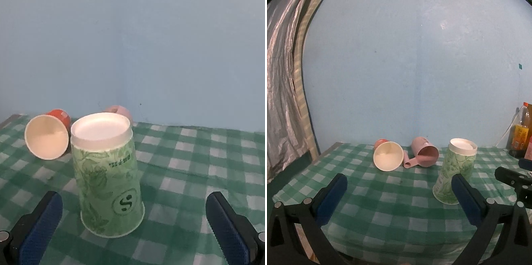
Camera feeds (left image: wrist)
Width-wise, the green patterned paper cup located at (109, 180) comes in at 6.7 centimetres.
The scene depth at the green checked tablecloth located at (210, 177) is 32.3 centimetres.
